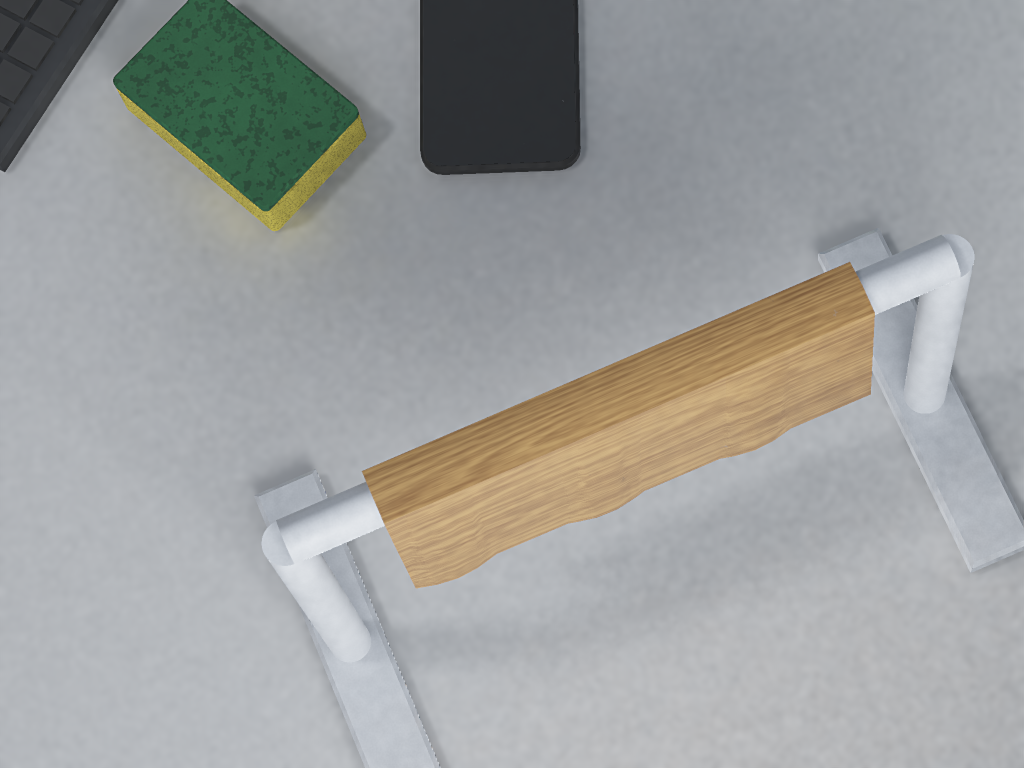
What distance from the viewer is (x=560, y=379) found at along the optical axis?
1.326 metres

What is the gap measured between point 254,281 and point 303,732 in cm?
21.2

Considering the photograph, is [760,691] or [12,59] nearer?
[760,691]

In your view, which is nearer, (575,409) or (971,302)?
(575,409)

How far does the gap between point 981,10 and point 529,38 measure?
211 mm

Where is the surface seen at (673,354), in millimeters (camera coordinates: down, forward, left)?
(-11, 1109, -61)

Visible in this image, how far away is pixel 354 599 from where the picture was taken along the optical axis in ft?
4.236

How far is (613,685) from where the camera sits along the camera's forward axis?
50.51 inches

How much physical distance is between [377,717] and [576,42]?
33.0 cm

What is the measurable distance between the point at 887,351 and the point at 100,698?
0.383 m

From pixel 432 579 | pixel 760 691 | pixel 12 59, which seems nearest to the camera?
pixel 432 579

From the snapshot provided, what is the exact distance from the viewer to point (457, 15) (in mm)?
1373

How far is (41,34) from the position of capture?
138.1 cm

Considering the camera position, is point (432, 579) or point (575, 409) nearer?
point (575, 409)

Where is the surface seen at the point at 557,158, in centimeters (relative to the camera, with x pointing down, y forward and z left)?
(-10.4, 134.8, -2.1)

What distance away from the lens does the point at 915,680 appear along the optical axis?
4.176 feet

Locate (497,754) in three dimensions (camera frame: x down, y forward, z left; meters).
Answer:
(0.162, 1.278, 0.006)

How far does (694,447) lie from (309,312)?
0.249 metres

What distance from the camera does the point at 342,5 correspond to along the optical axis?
4.555ft

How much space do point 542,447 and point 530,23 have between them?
1.075ft

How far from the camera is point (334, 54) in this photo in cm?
138.1

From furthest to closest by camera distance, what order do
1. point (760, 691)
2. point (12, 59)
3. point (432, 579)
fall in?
point (12, 59) > point (760, 691) > point (432, 579)

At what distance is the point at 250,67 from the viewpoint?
1.346 m
